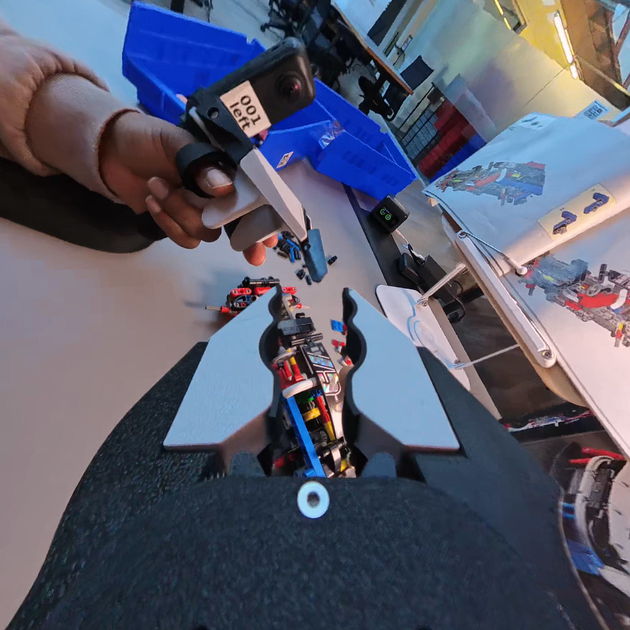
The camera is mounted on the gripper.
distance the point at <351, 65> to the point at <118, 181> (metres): 4.09
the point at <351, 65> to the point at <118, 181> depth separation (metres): 2.89
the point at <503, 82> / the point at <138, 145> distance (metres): 5.31
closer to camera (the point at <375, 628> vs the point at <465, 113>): point at <375, 628>
